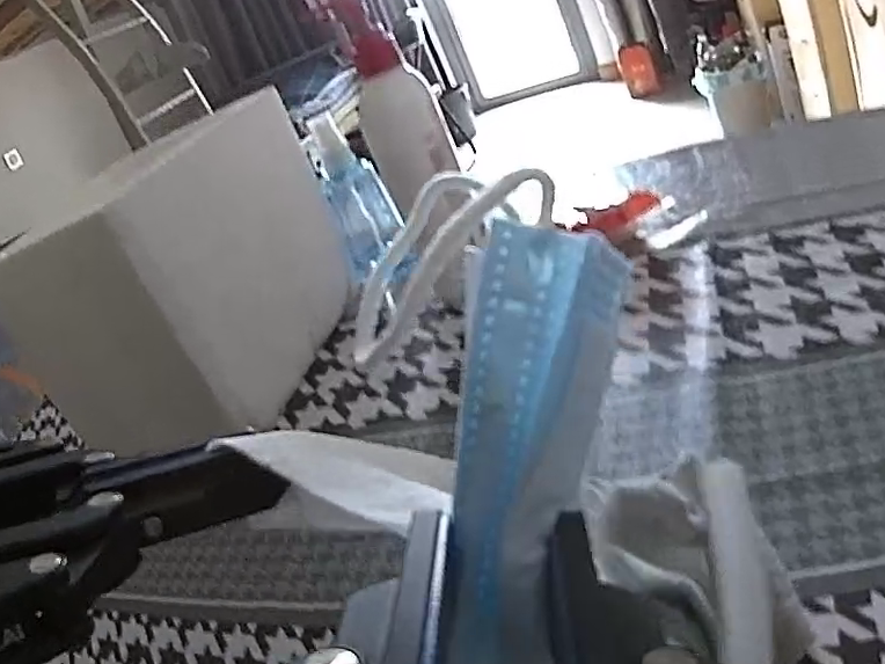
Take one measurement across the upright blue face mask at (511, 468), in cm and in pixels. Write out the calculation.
Actual size ≈ 2.0 cm
Edge pixels: (456, 459), (582, 481)
Size in the image = √((582 - 456)² + (481 - 459)²) = 128 px
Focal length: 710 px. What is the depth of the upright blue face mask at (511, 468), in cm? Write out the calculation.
Distance from the camera = focal length · actual size / size in the image = 710 · 2.0 / 128 = 11.1 cm
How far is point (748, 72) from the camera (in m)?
2.266
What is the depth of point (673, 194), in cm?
45.8
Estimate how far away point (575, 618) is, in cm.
8.7
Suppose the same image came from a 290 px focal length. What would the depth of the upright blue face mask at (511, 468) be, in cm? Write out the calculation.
Distance from the camera = focal length · actual size / size in the image = 290 · 2.0 / 128 = 4.5 cm
